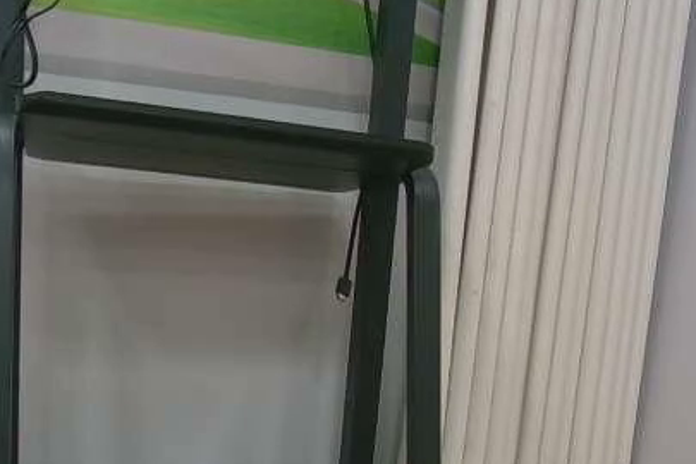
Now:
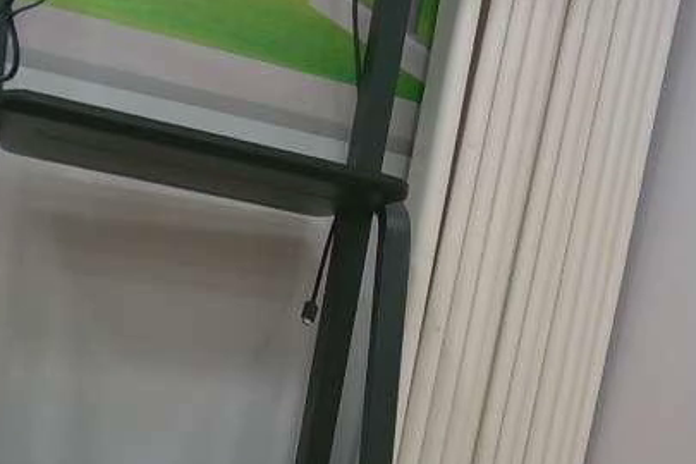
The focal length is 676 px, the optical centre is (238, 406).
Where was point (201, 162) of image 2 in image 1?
[225, 146]
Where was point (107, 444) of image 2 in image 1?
[153, 437]
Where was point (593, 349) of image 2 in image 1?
[637, 300]
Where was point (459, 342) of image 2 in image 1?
[498, 305]
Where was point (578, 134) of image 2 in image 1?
[604, 81]
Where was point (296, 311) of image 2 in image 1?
[330, 289]
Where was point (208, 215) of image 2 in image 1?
[234, 201]
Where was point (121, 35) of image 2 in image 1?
[132, 31]
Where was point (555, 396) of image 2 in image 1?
[601, 350]
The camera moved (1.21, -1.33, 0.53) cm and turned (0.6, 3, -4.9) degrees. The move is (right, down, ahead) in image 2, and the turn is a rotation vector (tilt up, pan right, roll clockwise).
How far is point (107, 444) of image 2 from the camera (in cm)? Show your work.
Same point in image 1: (153, 437)
Lens distortion: small
Without the rotation = (153, 437) rotated by (-0.6, -3, 4.9) degrees = (114, 435)
Disparity in y = 435 - 444 = -9 px, too small to triangulate
Estimated depth ≈ 106.6 cm
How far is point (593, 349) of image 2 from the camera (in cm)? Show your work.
Same point in image 1: (637, 300)
Lens distortion: small
Without the rotation = (637, 300) rotated by (-0.6, -3, 4.9) degrees = (597, 342)
Disparity in y = 342 - 349 = -7 px, too small to triangulate
Estimated depth ≈ 108.1 cm
